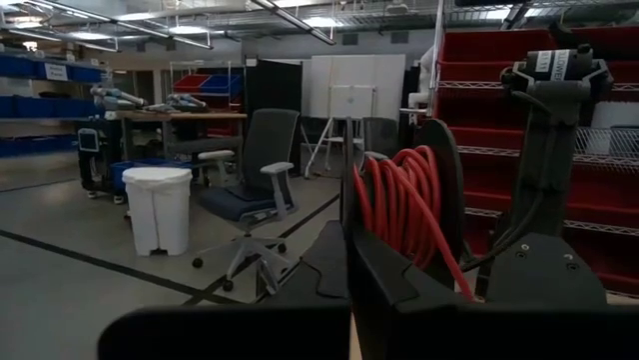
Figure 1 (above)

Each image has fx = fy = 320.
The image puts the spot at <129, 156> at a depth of 10.8 ft.
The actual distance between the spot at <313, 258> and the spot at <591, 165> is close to 6.9 ft.
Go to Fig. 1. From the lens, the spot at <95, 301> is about 5.9 ft away.
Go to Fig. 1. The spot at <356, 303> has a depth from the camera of 0.3 ft.
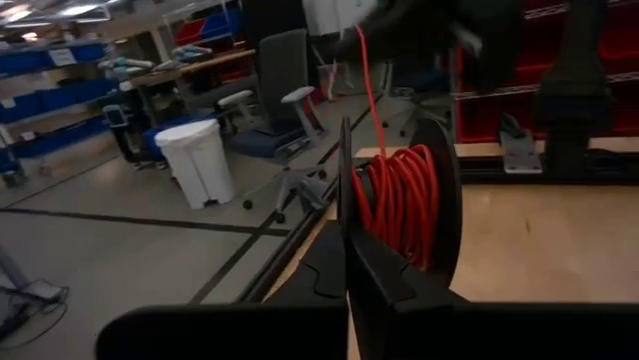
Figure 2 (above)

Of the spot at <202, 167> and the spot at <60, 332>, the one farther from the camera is the spot at <202, 167>.
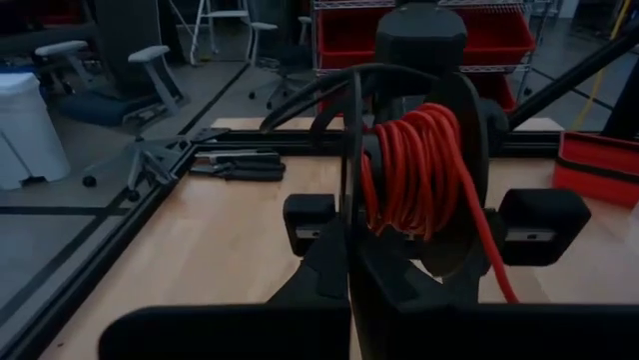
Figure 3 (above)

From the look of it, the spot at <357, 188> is 0.3 ft from the camera.
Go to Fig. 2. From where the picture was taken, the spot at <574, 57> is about 1.4 ft away.
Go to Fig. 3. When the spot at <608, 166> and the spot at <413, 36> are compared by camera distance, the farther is the spot at <608, 166>.
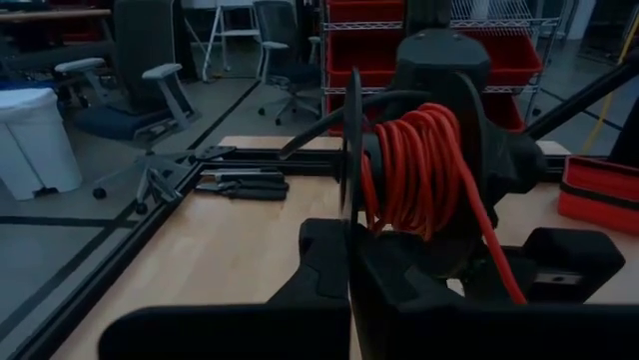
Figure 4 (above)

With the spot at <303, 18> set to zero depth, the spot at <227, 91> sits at 3.1 ft.
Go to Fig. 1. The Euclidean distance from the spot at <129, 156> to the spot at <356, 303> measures 12.4 ft.
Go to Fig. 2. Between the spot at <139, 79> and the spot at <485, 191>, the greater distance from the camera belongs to the spot at <139, 79>.
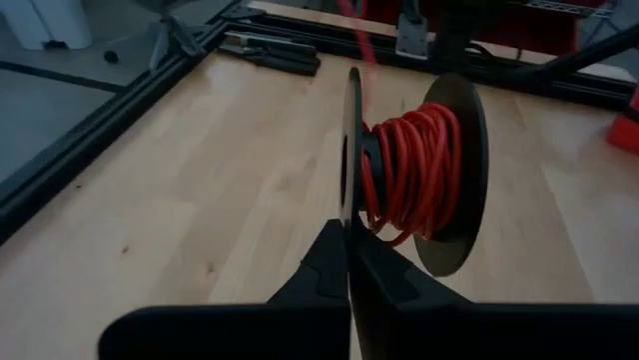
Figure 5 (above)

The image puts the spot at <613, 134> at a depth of 1.4 ft.
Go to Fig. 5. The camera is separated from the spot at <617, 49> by 1.4 ft.
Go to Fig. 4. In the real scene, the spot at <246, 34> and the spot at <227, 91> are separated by 3.7 ft, point to point.
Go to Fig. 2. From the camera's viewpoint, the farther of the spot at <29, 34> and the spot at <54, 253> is the spot at <29, 34>.
